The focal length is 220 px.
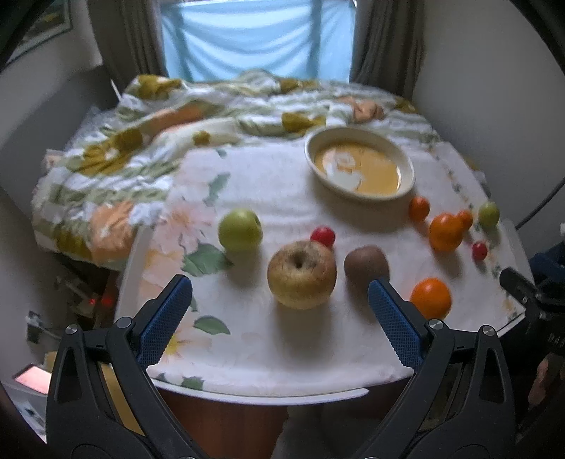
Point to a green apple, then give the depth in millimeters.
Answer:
[240,230], 243 millimeters

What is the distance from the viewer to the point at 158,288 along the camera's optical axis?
23.9 centimetres

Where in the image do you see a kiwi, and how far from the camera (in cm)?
(366, 262), 22.3 cm

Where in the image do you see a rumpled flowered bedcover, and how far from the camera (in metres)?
(106, 170), 0.652 metres

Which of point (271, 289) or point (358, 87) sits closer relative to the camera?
point (271, 289)

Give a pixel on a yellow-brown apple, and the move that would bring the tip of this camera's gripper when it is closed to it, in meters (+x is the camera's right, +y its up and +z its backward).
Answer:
(301, 274), offset (0.018, -0.019, -0.064)

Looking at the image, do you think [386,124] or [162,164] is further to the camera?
[386,124]

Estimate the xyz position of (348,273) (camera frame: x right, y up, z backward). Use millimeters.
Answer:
(76, -65, -233)

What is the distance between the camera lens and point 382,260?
0.735 feet

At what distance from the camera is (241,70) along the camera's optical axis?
126.6cm

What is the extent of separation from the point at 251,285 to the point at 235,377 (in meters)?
0.11

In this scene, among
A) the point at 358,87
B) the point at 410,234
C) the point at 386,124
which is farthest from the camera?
the point at 358,87

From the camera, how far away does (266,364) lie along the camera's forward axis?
191 millimetres

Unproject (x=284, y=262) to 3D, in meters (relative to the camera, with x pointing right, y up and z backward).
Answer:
(0.003, -0.045, -0.209)

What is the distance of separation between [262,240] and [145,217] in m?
0.44

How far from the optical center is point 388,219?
0.30 meters

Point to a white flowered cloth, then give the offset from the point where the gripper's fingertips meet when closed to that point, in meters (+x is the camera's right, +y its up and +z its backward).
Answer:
[283, 335], offset (0.002, -0.095, -0.081)

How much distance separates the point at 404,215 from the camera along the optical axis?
309 mm

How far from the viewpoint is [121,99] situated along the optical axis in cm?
75.3

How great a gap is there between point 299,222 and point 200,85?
107.5 centimetres

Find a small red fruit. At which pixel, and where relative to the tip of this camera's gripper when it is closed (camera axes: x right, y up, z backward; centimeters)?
[323, 236], offset (5.2, 1.1, -13.2)

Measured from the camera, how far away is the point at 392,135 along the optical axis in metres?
0.80

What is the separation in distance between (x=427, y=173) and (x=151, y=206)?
0.70 metres
